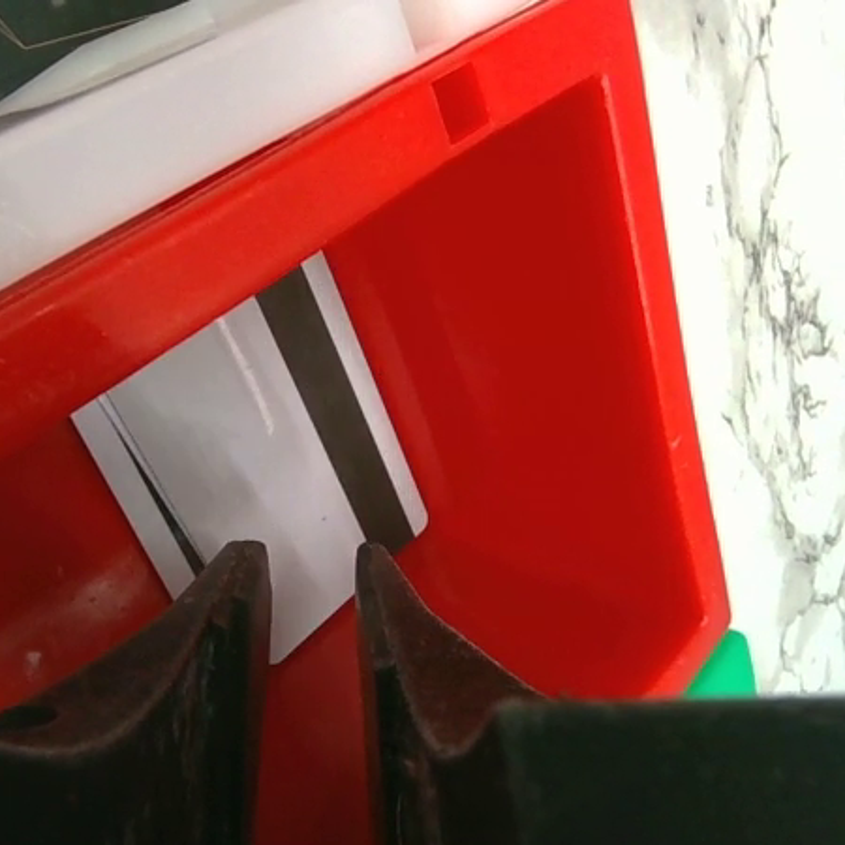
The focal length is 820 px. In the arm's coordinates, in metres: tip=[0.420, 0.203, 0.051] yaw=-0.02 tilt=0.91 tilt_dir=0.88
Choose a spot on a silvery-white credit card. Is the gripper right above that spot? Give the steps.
Silvery-white credit card: at (243, 442)
Where the gripper would land: (236, 527)
Gap right in the image ≈ 0.002 m
Gap up in the image ≈ 0.018 m
Image right, in the arm's axes = (cos(yaw), sin(yaw)) = (cos(-0.02), sin(-0.02)) = (1.000, -0.020)
Image up, in the arm's axes = (-sin(yaw), cos(yaw)) = (0.020, 1.000)
Move = gap right * image right + gap up * image up = 0.002 * (1.000, -0.020) + 0.018 * (0.020, 1.000) = (0.002, 0.018) m
Goal = tip + move = (0.420, 0.203) + (0.002, 0.018) = (0.422, 0.221) m
Distance to move = sqrt(0.002^2 + 0.018^2) = 0.018 m
Lined up (within 0.02 m)? 0.018 < 0.02, so yes
